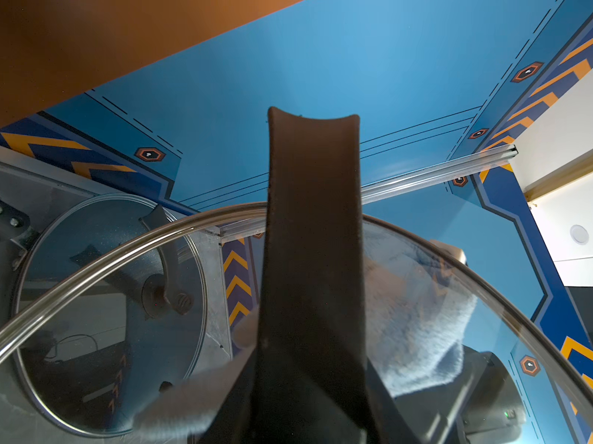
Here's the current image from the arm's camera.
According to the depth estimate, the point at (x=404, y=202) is 794 mm from the camera.
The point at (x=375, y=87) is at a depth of 396 mm.
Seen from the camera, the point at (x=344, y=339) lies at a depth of 72 mm.
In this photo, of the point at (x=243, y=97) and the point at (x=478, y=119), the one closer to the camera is the point at (x=243, y=97).
